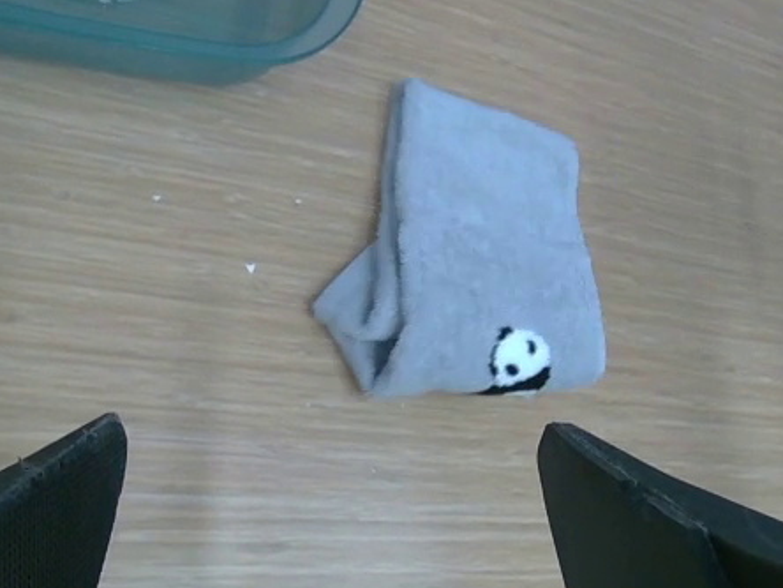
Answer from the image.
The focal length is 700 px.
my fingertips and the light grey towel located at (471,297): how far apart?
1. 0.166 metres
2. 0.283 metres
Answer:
2
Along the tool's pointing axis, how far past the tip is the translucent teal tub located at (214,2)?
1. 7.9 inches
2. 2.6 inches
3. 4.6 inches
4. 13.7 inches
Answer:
4
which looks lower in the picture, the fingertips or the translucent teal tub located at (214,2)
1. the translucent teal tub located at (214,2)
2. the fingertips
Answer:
2
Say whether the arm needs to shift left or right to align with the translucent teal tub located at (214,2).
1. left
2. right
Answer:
1
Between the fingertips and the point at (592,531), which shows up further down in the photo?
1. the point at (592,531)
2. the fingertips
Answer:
1
